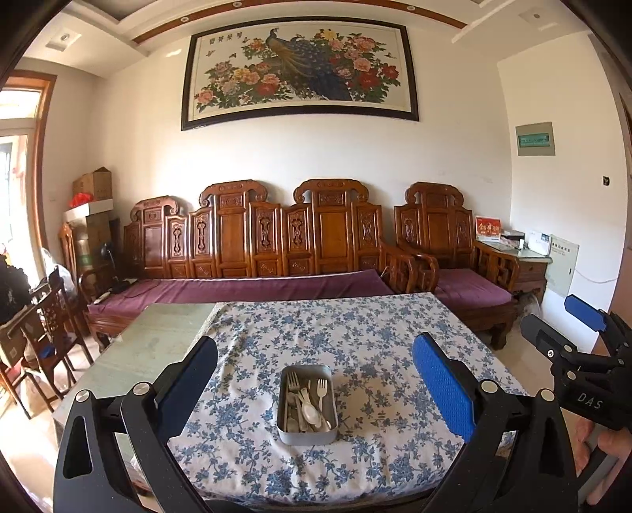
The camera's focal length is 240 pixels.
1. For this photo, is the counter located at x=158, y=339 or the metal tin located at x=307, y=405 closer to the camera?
The metal tin is the nearer one.
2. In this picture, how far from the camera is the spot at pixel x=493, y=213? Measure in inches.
It's 67.2 in away.
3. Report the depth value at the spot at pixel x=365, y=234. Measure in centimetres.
The camera is 165.9 cm from the spot at pixel x=365, y=234.
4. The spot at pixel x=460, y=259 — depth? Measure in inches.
Roughly 65.7 in from the viewpoint.
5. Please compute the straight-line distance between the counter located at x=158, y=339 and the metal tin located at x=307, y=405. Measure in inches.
That's roughly 24.3 in.
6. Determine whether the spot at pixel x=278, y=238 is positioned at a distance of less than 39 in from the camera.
No
